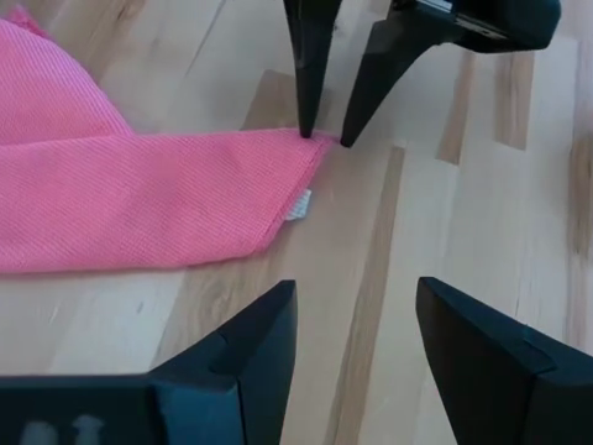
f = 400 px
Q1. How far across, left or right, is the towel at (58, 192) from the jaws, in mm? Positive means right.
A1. -139

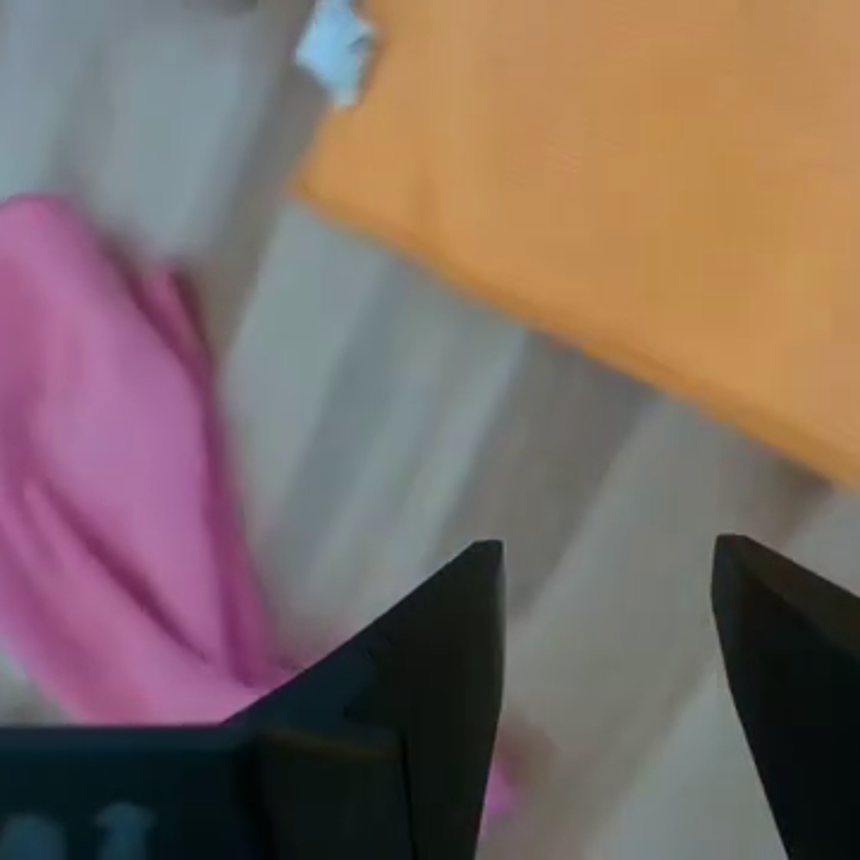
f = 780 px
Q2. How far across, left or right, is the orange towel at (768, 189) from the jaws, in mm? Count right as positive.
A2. 40

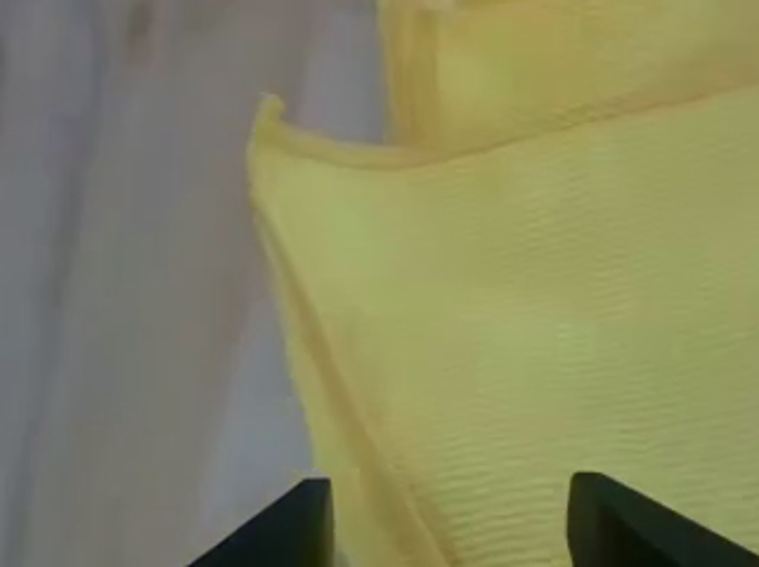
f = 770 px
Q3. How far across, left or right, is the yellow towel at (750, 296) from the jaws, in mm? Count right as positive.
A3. 61

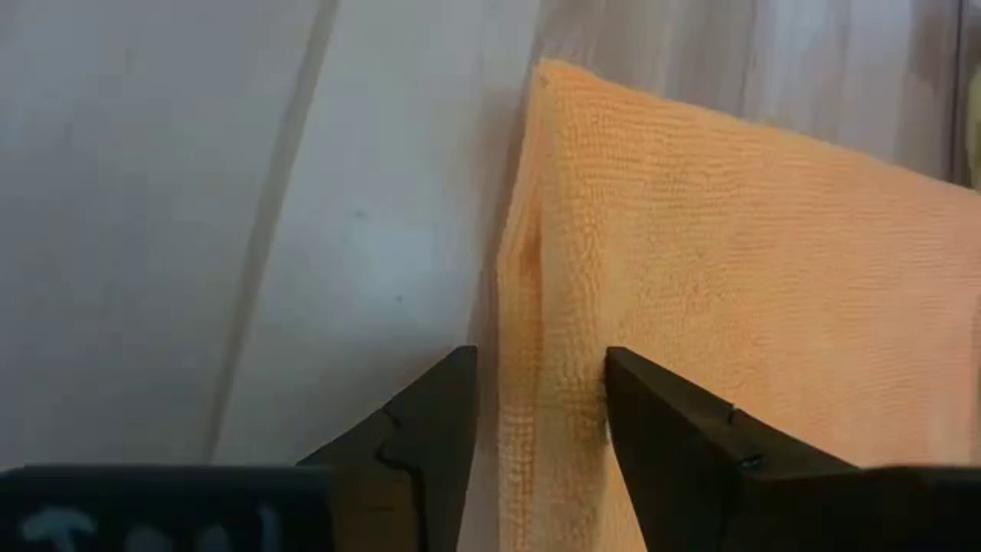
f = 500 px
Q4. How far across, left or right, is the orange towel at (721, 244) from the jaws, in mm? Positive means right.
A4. 50

